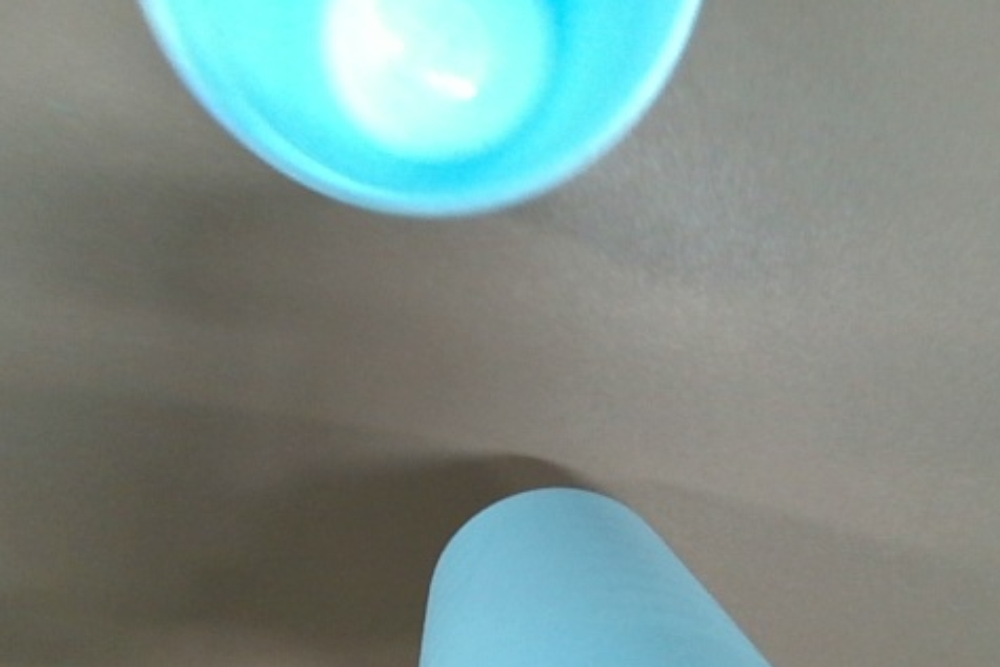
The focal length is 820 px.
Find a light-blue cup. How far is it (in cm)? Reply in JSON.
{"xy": [413, 70], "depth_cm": 18.5}
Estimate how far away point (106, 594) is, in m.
0.219
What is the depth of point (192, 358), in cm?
20.3
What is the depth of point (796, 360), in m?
0.206
